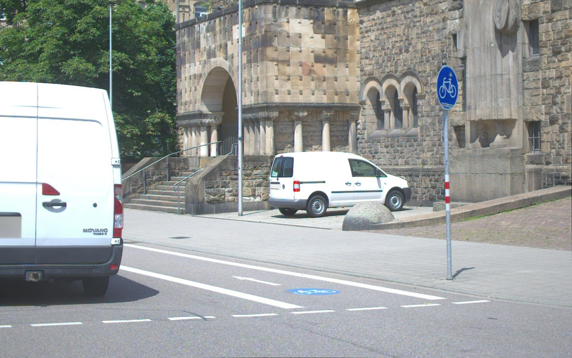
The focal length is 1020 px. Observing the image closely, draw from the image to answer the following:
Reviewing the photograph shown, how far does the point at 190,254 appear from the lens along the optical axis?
20.0 metres

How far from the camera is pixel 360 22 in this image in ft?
113

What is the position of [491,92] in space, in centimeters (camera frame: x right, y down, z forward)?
(574, -228, 2823)

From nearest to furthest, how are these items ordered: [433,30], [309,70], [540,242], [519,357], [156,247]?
[519,357] < [540,242] < [156,247] < [433,30] < [309,70]

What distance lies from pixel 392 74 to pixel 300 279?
756 inches

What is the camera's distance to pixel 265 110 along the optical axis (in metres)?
33.6

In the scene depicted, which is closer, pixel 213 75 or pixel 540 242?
pixel 540 242

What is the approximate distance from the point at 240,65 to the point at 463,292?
2284 centimetres

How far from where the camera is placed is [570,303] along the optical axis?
40.0ft

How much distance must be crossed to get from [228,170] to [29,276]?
21.5 metres

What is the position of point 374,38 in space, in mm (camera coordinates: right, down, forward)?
(3028, -4566, 34371)

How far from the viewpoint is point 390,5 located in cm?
3352

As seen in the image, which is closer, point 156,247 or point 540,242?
point 540,242

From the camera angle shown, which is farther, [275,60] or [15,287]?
[275,60]

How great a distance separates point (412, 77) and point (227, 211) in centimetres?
724

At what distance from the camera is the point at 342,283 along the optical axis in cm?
1455

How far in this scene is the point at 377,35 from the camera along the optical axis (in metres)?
34.3

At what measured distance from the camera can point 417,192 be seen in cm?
3006

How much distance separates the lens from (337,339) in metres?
9.67

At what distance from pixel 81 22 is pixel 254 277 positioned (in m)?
32.2

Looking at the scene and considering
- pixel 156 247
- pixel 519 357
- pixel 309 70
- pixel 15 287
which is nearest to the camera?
pixel 519 357

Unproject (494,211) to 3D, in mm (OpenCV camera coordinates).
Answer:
(4964, 857, 24094)

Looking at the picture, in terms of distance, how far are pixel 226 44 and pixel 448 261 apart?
20305 millimetres
